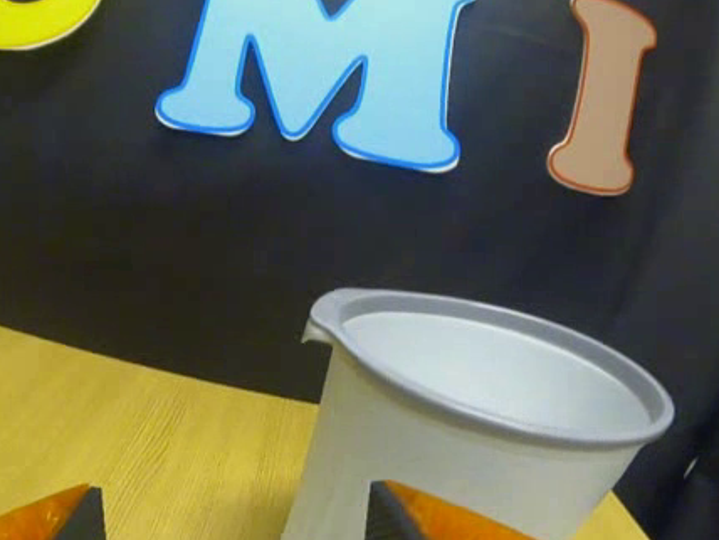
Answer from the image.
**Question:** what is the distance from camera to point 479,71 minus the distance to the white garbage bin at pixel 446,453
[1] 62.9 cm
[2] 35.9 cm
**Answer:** [2] 35.9 cm

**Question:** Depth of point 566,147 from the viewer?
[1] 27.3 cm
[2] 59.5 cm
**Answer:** [2] 59.5 cm

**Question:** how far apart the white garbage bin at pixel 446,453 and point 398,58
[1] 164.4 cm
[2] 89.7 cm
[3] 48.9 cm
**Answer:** [3] 48.9 cm

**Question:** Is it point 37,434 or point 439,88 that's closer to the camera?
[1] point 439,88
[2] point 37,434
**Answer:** [2] point 37,434

